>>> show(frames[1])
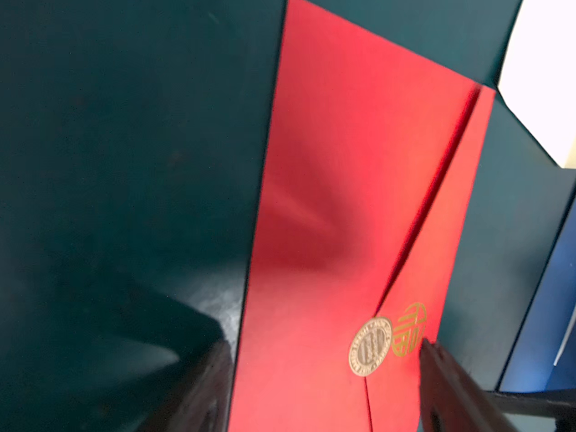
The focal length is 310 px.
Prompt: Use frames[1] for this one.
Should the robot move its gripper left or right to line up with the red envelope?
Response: right

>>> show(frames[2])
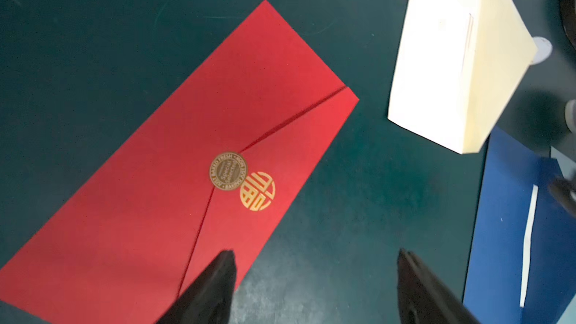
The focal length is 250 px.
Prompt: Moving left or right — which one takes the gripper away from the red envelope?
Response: right

